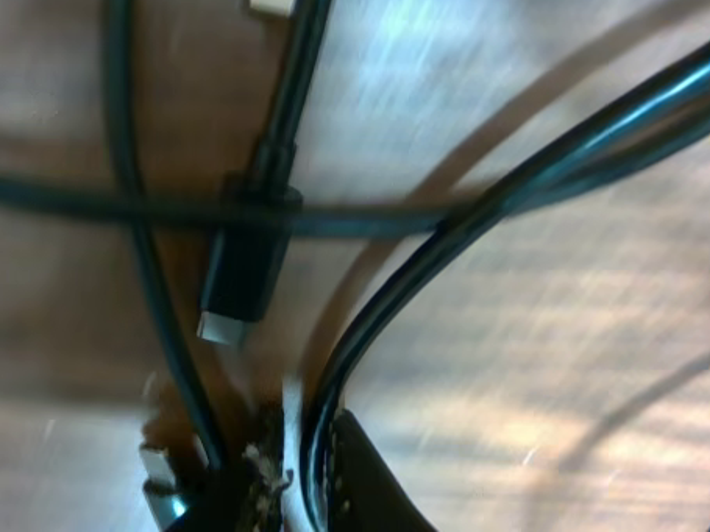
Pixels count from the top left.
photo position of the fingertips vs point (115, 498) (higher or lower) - Higher
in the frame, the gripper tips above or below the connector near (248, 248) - Below
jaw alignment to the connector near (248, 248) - Left 0.4 inches / up 1.5 inches
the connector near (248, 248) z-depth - 3.2 inches
